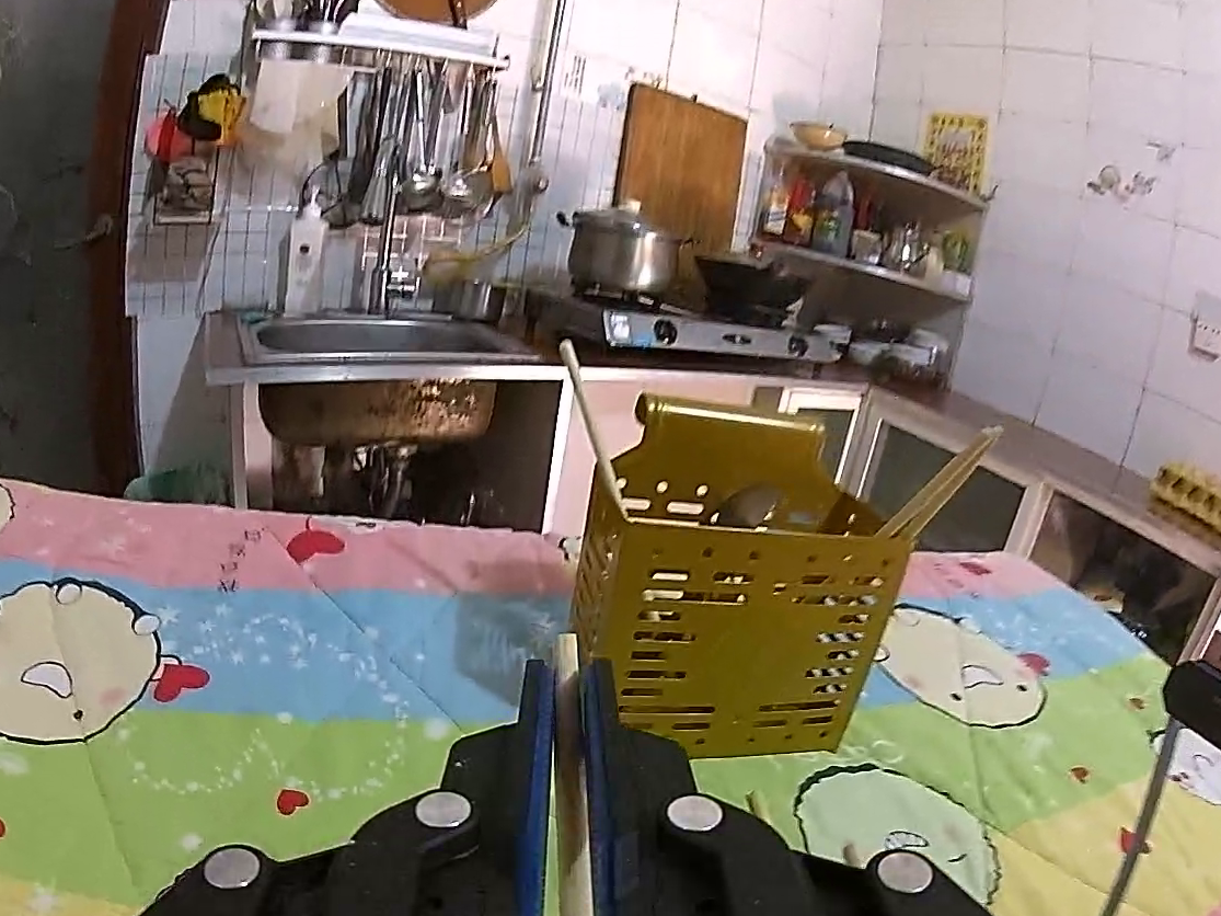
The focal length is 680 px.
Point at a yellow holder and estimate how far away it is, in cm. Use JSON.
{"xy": [732, 628], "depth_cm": 30.0}
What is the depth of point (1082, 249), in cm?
145.1
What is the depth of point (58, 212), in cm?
104.5
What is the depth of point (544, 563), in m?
0.474
